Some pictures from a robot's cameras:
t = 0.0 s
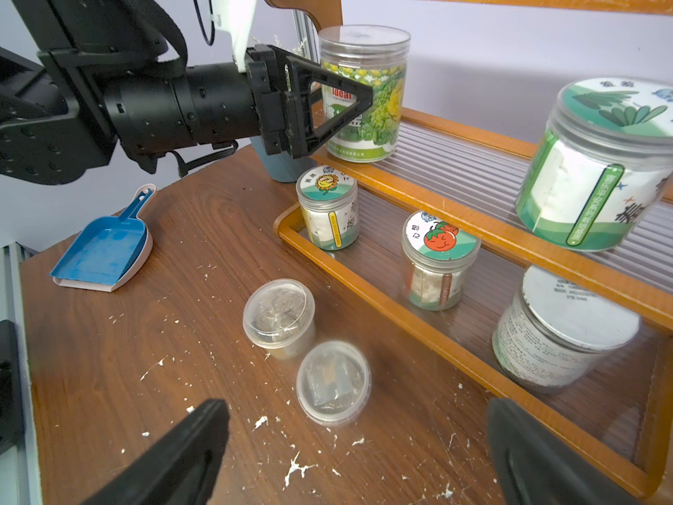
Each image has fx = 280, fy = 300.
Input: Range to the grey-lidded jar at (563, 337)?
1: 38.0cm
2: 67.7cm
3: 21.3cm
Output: 3
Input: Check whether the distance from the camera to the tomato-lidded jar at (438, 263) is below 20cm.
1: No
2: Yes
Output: 1
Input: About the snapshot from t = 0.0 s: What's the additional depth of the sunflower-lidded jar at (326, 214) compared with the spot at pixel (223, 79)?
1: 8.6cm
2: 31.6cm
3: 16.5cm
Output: 3
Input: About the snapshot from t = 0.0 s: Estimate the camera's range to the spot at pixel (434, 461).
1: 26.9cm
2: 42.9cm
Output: 1
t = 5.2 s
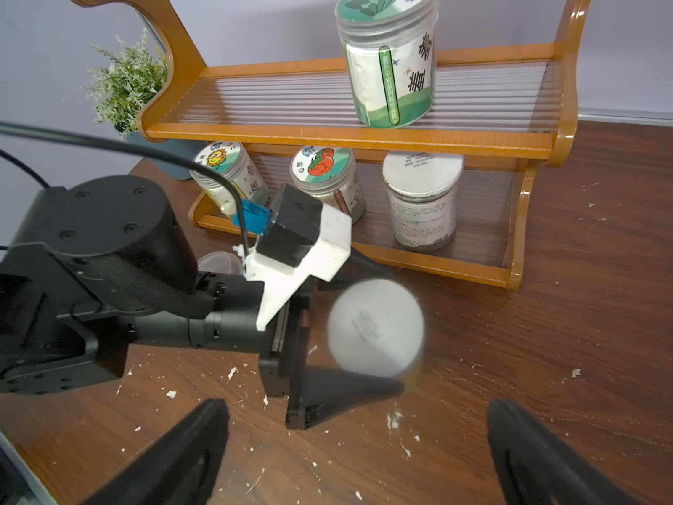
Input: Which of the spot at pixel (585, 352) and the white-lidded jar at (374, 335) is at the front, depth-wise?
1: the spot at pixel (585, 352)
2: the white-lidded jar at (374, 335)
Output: 2
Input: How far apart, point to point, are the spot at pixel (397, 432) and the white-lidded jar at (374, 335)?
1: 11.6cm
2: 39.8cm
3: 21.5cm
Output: 1
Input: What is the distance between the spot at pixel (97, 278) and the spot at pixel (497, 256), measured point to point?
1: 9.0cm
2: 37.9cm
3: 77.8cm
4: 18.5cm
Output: 2
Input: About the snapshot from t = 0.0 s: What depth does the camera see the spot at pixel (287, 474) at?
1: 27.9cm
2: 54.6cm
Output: 1
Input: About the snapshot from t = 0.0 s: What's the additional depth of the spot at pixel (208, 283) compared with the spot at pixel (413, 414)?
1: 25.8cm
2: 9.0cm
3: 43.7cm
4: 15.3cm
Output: 4
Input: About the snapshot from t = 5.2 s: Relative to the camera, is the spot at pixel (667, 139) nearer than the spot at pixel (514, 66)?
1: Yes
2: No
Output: 2
